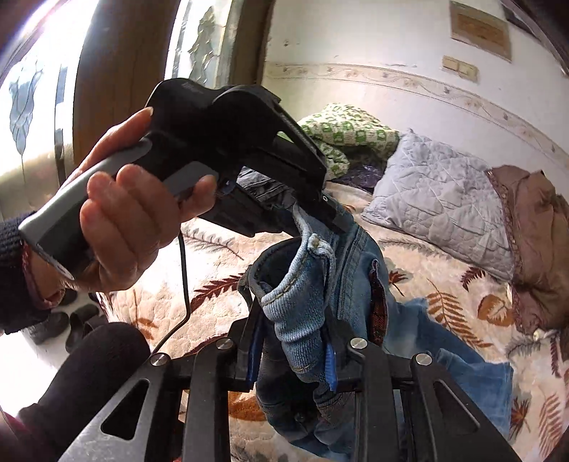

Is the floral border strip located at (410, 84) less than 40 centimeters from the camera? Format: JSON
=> {"estimate": false}
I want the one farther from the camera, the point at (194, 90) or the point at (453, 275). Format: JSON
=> {"estimate": "point at (453, 275)"}
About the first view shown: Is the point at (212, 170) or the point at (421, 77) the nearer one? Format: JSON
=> {"estimate": "point at (212, 170)"}
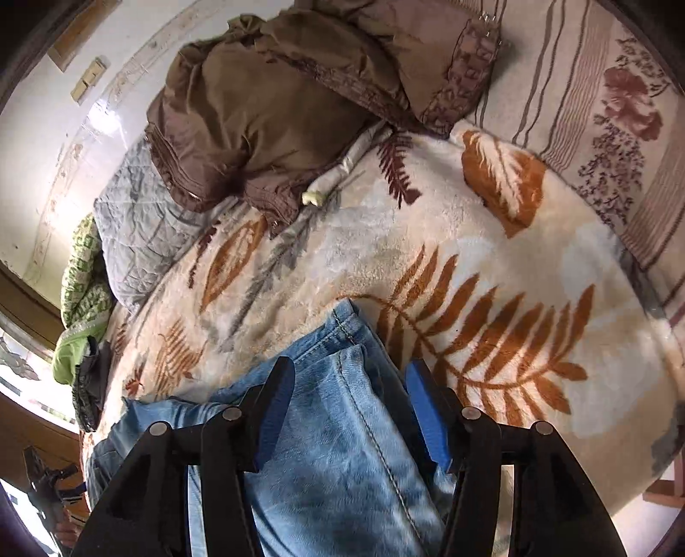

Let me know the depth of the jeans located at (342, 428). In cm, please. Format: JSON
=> {"estimate_cm": 14.2}
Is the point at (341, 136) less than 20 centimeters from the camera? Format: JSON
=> {"estimate": false}
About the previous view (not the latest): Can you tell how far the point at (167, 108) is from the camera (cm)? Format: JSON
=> {"estimate_cm": 9.7}
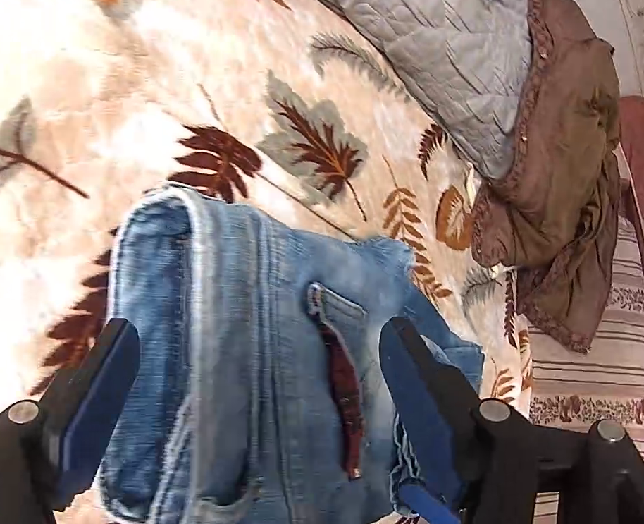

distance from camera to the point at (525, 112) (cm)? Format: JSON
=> {"estimate_cm": 56.8}
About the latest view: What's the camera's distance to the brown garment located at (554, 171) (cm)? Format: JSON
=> {"estimate_cm": 61.0}
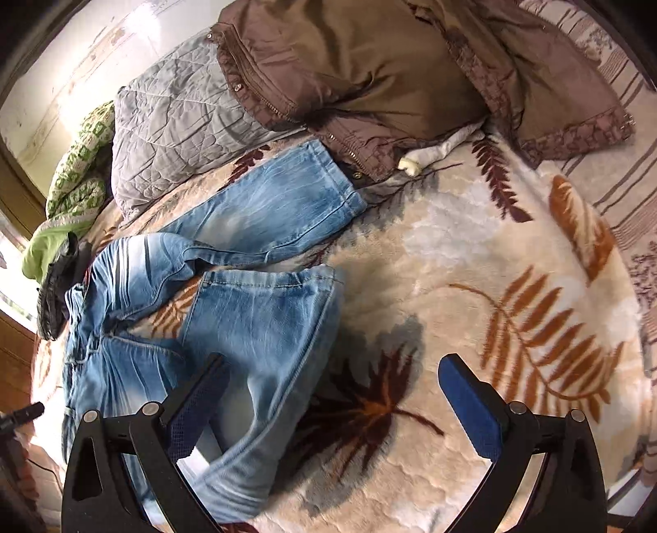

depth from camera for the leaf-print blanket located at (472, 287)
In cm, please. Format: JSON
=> {"estimate_cm": 18.1}
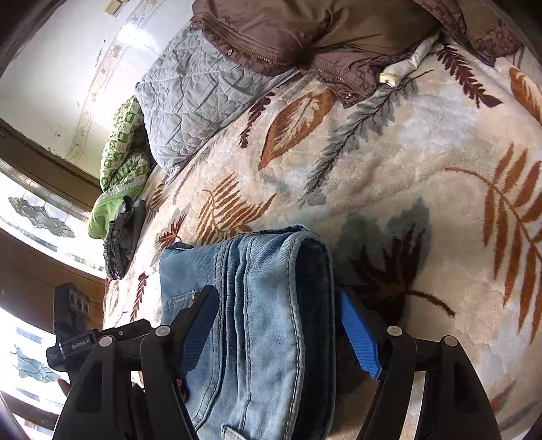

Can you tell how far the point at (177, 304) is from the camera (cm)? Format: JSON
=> {"estimate_cm": 20.4}
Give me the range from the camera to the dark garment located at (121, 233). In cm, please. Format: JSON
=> {"estimate_cm": 51.1}
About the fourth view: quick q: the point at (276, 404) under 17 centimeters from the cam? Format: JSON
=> {"estimate": true}
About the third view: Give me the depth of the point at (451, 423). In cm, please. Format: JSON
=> {"estimate_cm": 8.0}
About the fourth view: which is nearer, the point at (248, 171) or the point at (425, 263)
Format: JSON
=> {"estimate": "point at (425, 263)"}
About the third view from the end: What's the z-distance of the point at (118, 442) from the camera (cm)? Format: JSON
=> {"estimate_cm": 17.0}
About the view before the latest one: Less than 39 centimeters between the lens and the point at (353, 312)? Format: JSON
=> {"estimate": true}
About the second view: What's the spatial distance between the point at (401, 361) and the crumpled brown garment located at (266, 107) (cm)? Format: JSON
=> {"estimate_cm": 29.8}
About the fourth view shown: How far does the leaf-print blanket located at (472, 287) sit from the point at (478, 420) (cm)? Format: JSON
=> {"estimate_cm": 13.5}
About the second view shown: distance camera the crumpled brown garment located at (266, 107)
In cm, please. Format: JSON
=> {"estimate_cm": 23.8}
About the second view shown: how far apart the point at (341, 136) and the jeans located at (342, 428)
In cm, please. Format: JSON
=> {"estimate_cm": 30.9}
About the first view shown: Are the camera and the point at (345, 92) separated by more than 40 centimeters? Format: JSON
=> {"estimate": true}
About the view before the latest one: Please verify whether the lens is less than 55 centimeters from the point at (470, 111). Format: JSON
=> {"estimate": true}
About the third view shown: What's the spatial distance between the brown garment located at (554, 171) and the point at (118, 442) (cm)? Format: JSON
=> {"estimate_cm": 67.5}
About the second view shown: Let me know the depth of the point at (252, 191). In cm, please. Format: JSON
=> {"estimate_cm": 33.8}
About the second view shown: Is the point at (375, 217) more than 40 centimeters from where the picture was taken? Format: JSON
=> {"estimate": false}
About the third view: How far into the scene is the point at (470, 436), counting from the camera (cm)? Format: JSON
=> {"estimate_cm": 7.8}
